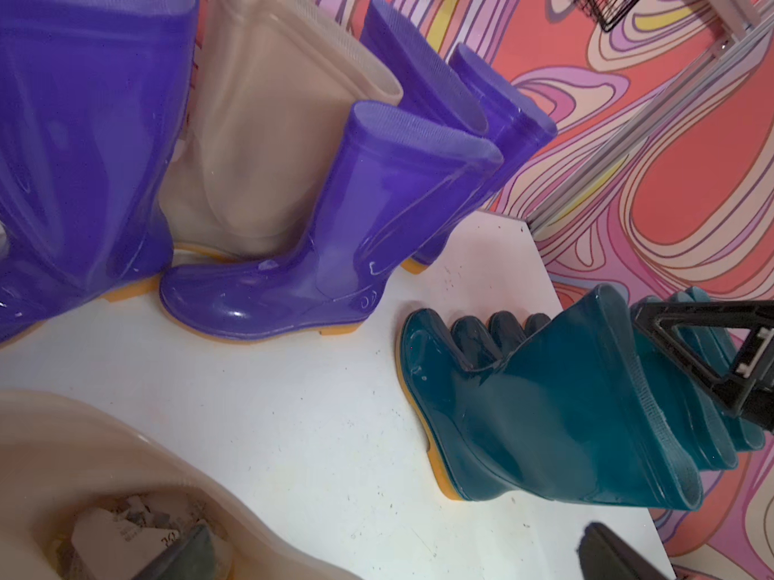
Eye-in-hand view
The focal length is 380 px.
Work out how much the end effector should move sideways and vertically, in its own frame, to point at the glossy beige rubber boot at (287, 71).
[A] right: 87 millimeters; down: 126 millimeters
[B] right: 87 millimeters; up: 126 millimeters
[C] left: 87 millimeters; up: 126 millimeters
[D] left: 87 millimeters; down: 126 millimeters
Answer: C
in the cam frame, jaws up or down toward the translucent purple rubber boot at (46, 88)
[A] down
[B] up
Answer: B
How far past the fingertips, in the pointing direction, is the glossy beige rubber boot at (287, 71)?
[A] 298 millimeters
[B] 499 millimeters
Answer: A
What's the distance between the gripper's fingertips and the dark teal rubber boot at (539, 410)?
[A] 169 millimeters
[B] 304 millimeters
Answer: B
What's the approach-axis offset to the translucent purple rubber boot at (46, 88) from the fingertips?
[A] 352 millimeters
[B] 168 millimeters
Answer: B
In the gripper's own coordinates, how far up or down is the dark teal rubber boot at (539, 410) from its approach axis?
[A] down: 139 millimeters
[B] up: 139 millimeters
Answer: A
